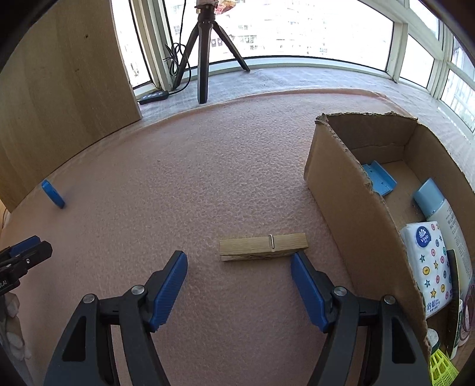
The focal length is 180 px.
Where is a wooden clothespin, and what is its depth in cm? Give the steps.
Pixel: (264, 246)
Edges: (262, 236), (264, 258)
Apparent size = √((264 − 262)² + (258 − 236)²) = 22 px
Physical size ≈ 1.5 cm
Distance from the camera = focal length × physical size / apparent size = 180 × 1.5 / 22 = 12.3 cm
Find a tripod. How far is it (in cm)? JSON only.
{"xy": [204, 50], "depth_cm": 21.7}
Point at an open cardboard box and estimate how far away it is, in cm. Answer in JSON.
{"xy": [341, 190], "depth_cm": 9.8}
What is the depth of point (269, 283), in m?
0.114
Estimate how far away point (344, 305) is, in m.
0.061
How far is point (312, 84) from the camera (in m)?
0.296
